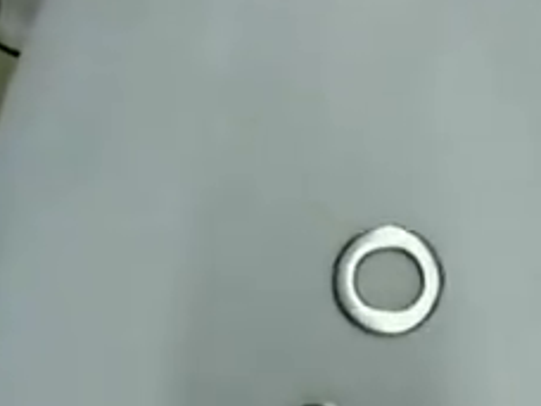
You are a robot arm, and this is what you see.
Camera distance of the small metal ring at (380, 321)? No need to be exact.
0.15 m

